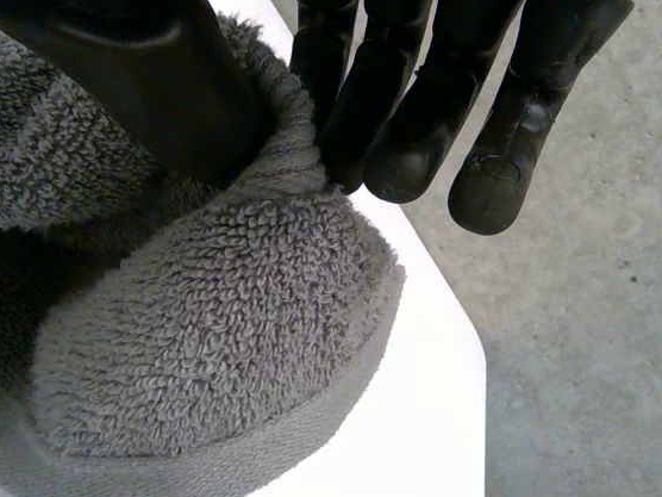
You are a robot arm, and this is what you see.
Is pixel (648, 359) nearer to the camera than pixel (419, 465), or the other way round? pixel (419, 465)
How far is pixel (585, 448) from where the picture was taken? 27 inches
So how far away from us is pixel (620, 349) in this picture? 25 inches
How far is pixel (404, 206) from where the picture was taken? 25 inches
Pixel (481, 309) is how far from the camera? 26 inches
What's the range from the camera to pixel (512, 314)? 26 inches
